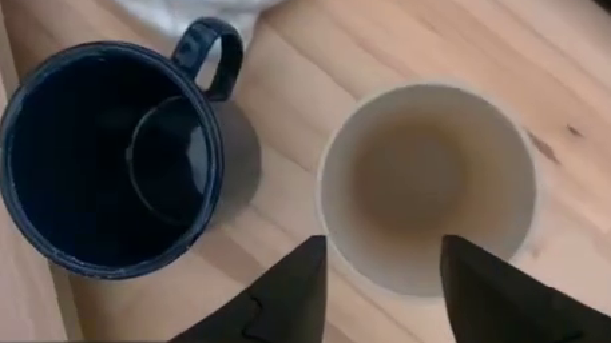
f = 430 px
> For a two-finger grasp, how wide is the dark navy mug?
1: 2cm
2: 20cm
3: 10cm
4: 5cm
3
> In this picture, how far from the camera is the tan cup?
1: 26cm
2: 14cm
1
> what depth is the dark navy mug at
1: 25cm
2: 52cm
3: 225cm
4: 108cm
1
